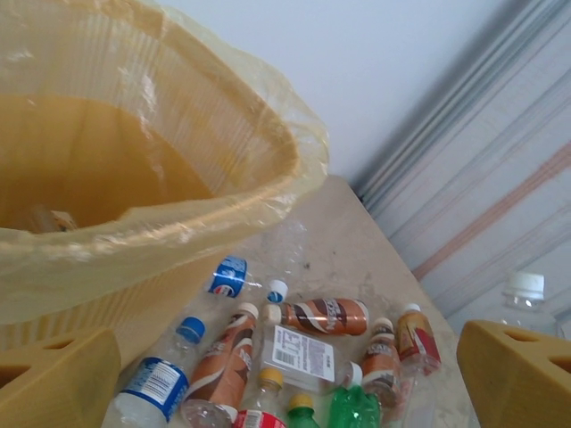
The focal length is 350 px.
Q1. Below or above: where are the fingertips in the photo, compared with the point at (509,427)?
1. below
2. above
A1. 2

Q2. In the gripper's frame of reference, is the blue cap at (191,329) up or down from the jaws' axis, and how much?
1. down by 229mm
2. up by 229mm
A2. 1

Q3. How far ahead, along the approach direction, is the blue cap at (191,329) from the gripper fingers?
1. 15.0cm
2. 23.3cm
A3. 2

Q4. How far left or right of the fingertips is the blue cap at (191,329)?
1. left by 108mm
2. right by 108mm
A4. 1

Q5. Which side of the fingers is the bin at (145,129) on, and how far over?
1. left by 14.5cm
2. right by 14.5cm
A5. 1

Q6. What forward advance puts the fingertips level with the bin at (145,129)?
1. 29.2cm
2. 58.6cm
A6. 1

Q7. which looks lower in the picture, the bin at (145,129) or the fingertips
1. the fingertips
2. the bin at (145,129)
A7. 1

